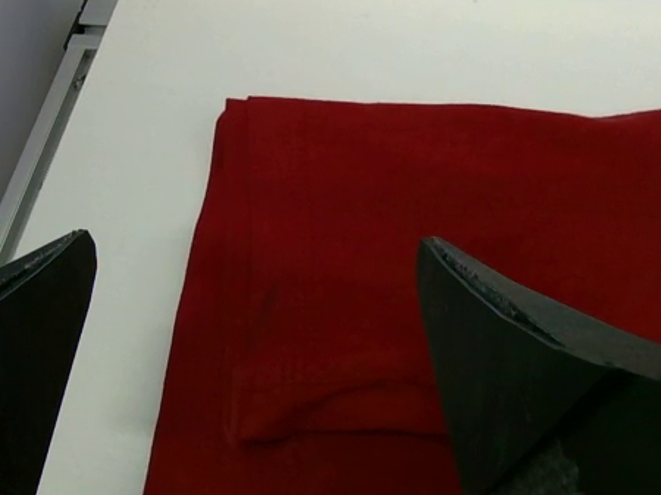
- Measure how far the maroon cloth at (616, 215) is from the gripper's fingertips. Report lengths in inches. Roughly is fine.
= 6
